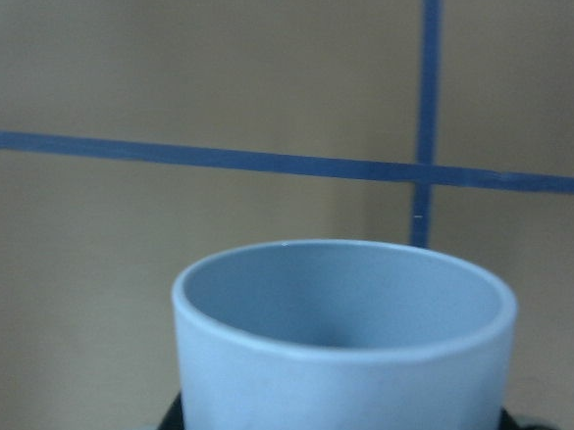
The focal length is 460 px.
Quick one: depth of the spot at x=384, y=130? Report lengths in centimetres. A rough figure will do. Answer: 24cm
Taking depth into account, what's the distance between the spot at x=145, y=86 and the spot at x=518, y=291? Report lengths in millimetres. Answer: 224mm
